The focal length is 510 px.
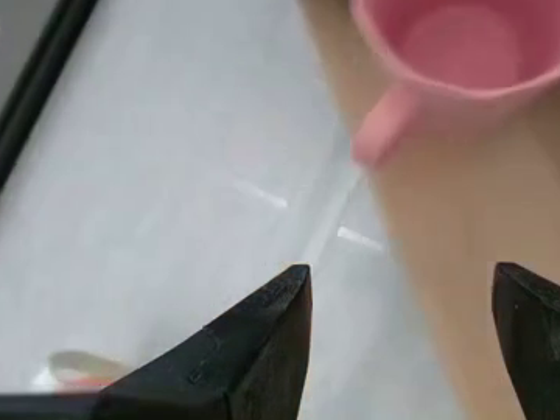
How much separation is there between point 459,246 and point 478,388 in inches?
2.85

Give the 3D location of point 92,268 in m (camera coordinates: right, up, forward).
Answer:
(-0.157, -0.049, 0.463)

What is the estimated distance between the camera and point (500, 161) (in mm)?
247

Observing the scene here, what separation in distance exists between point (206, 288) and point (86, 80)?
21.6 cm

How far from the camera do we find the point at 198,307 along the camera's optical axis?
437 millimetres

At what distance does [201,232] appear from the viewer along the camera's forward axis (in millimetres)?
441

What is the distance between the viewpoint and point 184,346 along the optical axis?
7.0cm

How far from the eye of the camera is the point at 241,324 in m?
0.076

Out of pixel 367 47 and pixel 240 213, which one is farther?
pixel 240 213

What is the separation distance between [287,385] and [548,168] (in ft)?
0.709

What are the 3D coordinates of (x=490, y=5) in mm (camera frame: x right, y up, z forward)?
(103, 101, 231)

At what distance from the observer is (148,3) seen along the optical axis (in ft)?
1.541

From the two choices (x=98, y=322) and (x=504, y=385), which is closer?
(x=504, y=385)

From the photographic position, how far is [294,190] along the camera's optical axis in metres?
0.425

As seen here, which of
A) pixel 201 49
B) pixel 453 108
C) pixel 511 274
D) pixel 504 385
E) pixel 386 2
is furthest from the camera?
pixel 201 49

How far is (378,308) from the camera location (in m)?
0.400

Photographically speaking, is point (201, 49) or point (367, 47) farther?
point (201, 49)

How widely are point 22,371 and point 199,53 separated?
0.311 meters

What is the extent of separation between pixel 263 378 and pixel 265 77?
0.395 meters

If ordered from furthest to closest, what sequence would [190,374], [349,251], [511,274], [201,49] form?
[201,49], [349,251], [511,274], [190,374]

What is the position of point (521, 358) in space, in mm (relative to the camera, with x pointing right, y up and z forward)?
(45, -28, 89)

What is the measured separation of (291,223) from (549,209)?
223 mm

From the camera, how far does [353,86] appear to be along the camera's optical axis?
0.870ft
